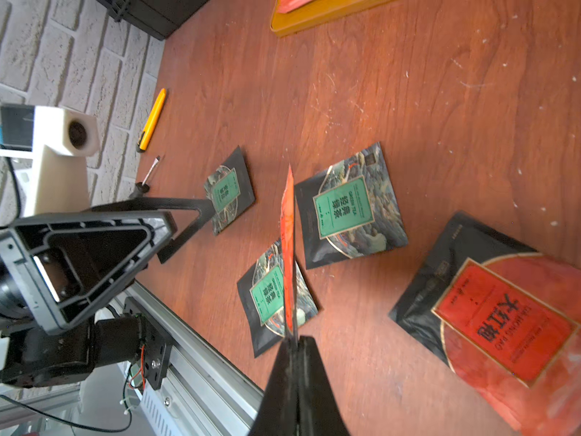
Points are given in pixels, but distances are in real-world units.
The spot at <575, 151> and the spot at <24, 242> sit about 30.9 cm from each other.
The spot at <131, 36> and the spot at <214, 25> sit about 34.9 cm from each other.
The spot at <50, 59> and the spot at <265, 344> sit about 73.2 cm from each other.
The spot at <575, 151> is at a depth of 12.2 cm.
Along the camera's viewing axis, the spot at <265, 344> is 23.9 cm out.
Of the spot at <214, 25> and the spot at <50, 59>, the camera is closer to the spot at <214, 25>.
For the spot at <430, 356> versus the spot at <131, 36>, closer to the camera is the spot at <430, 356>.
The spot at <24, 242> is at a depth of 14.8 cm.
